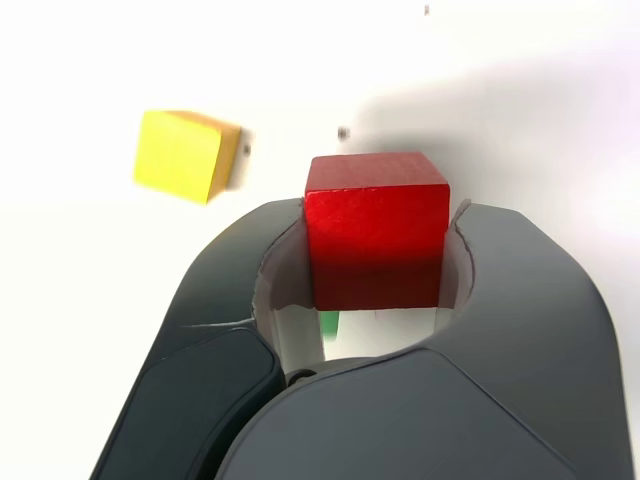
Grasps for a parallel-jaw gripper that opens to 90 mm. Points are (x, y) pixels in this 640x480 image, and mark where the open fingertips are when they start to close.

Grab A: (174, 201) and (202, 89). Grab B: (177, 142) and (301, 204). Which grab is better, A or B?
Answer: A

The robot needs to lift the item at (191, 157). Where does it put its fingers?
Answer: [[183, 204], [200, 88]]

